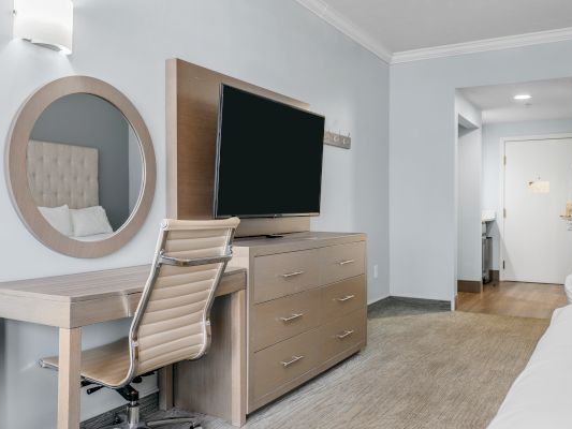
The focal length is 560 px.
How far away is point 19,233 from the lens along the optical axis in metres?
2.18

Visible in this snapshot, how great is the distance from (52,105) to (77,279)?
0.72 m

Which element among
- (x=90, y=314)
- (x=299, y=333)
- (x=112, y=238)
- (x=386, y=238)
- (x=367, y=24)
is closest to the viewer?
(x=90, y=314)

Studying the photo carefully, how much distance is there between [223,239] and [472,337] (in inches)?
111

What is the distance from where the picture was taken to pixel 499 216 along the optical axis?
777 centimetres

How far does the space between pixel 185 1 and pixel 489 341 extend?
10.5ft

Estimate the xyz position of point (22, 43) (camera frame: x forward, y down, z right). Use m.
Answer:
(2.18, -0.67, -1.03)

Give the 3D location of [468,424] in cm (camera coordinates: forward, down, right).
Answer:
(262, 99, 86)

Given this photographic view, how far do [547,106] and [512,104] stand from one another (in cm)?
50

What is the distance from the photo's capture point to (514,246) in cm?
767

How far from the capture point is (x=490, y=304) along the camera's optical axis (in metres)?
5.84

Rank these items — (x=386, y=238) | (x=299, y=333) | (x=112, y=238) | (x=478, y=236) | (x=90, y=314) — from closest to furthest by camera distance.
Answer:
1. (x=90, y=314)
2. (x=112, y=238)
3. (x=299, y=333)
4. (x=386, y=238)
5. (x=478, y=236)

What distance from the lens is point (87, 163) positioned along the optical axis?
2.45 m

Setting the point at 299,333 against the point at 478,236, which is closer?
the point at 299,333

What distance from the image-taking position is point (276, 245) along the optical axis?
2.90 metres

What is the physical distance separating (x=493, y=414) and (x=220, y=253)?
160cm

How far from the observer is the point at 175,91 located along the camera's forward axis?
281 cm

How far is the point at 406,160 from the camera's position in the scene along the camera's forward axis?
18.4ft

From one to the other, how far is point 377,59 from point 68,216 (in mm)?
3832

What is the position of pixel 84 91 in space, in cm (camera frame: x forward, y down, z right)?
(239, -53, -87)

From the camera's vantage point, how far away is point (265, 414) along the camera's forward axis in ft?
9.04

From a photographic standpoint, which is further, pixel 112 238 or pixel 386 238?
pixel 386 238

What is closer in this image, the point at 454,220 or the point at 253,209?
the point at 253,209
